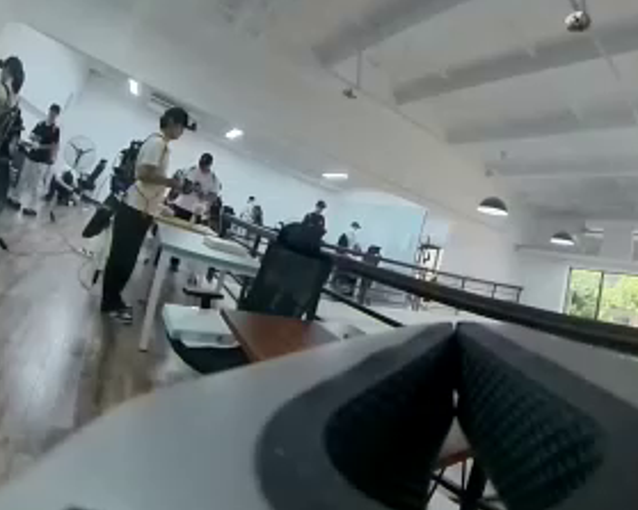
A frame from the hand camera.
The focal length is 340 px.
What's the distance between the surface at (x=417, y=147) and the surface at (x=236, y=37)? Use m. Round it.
3.4
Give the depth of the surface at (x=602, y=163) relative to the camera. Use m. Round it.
4.0
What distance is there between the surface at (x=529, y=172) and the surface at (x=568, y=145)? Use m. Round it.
0.9
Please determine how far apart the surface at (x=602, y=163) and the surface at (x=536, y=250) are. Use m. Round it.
1.9
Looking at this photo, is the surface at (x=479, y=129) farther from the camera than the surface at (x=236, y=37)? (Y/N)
Y.
